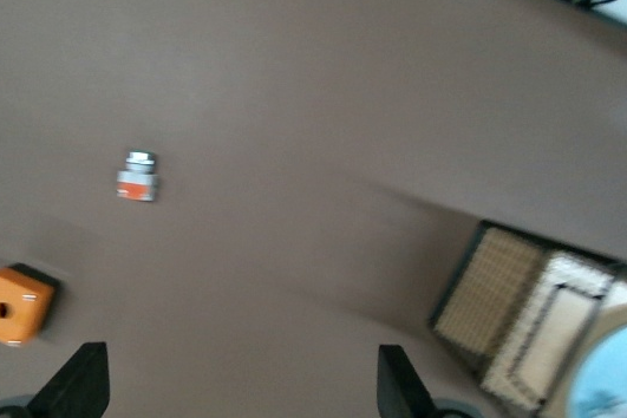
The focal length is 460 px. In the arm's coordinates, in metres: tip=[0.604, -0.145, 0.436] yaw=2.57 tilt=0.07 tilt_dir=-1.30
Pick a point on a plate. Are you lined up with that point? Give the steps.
Plate: at (605, 398)
Going straight down, the gripper lands at: (281, 229)
Offset right in the image ≈ 0.309 m
Offset up in the image ≈ -0.145 m
Image right, in the arm's axes = (cos(yaw), sin(yaw)) = (cos(2.57), sin(2.57)) = (-0.841, 0.541)
Image up, in the arm's axes = (-sin(yaw), cos(yaw)) = (-0.541, -0.841)
Move = offset right · image right + offset up · image up = 0.309 · (-0.841, 0.541) + (-0.145) · (-0.541, -0.841) = (-0.181, 0.289) m
Target = tip + move = (0.604, -0.145) + (-0.181, 0.289) = (0.423, 0.144) m
Distance to move = √((-0.181)² + 0.289²) = 0.341 m
Lined up (within 0.02 m)? 0.341 ≥ 0.02, so no
